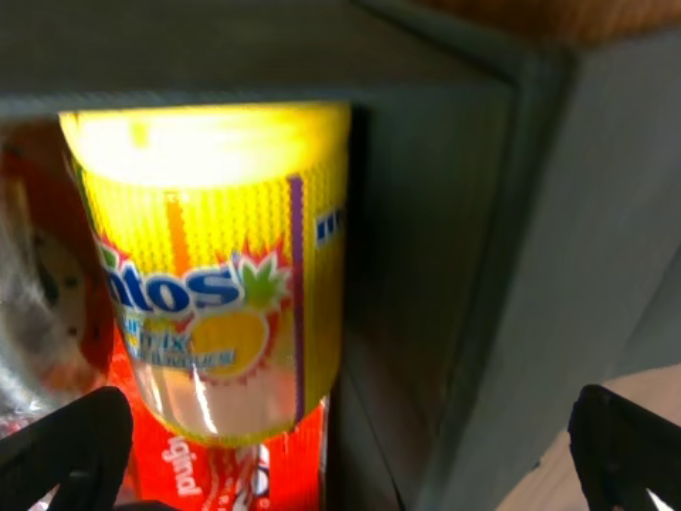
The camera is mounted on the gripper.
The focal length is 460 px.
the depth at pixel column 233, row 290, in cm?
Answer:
Pixel column 233, row 290 sits about 9.4 cm away.
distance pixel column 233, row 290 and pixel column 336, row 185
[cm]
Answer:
Around 3.1 cm.
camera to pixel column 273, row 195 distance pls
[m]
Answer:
Roughly 0.088 m.
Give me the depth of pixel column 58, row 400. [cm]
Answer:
Its depth is about 10.3 cm.
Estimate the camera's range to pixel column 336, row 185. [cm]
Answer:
Looks like 10.0 cm.
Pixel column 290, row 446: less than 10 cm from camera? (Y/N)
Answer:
N.
